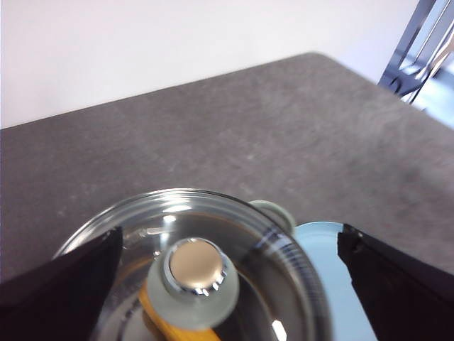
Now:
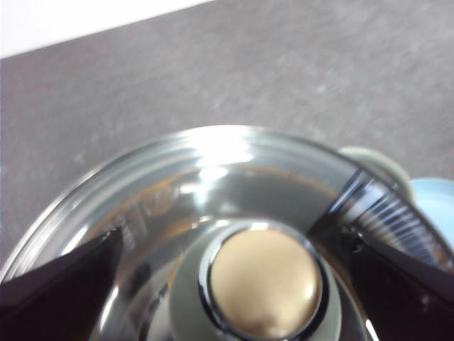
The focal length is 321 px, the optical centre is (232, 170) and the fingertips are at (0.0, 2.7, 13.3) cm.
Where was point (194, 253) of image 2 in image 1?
[159, 258]
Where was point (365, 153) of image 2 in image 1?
[269, 203]
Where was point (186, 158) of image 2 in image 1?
[152, 208]
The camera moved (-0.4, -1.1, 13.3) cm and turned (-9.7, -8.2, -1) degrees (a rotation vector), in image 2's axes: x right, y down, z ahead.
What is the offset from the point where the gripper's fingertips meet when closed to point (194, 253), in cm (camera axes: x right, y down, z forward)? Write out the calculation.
Match in image 1: (159, 258)
Lens distortion: small
With the camera's turn undone = (159, 258) rotated by (9.7, 8.2, 1) degrees = (207, 199)
Parallax in y = 199 - 253 = -54 px
Pixels from centre = 199 - 170 = 29 px
Depth = (focal length * move down - pixels from centre * move ahead) / parallax = (321 * (-1.1) - 29 * 13.3) / (-54) = (-353.1 - 385.7) / (-54) = -738.8 / (-54) = 13.7 cm
Right of the camera = (x - centre x) * depth / focal length = (194 - 232) * 13.7 / 321 = -1.6 cm
Down from the camera = (y - centre y) * depth / focal length = (253 - 170) * 13.7 / 321 = 3.5 cm
From the fingertips = (right, down, depth) - fingertips = (-1.6, 3.5, 13.7) - (0.0, 2.7, 13.3) = (-1.6, 0.8, 0.4) cm
Is that point where the fingertips would close? yes
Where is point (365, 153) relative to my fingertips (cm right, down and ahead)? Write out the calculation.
Match in image 1: (269, 203)
Lens distortion: small
With the camera's turn undone = (269, 203) rotated by (9.7, 8.2, 1) degrees = (316, 150)
Parallax in x = 316 - 365 = -49 px
Pixels from centre = 316 - 232 = 84 px
Depth = (focal length * move right - pixels from centre * move ahead) / parallax = (321 * (-0.4) - 84 * 13.3) / (-49) = (-128.4 - 1117.2) / (-49) = -1245.6 / (-49) = 25.4 cm
Right of the camera = (x - centre x) * depth / focal length = (365 - 232) * 25.4 / 321 = 10.5 cm
Down from the camera = (y - centre y) * depth / focal length = (153 - 170) * 25.4 / 321 = -1.3 cm
From the fingertips = (right, down, depth) - fingertips = (10.5, -1.3, 25.4) - (0.0, 2.7, 13.3) = (10.5, -4.0, 12.1) cm
Is that point where the fingertips would close? no
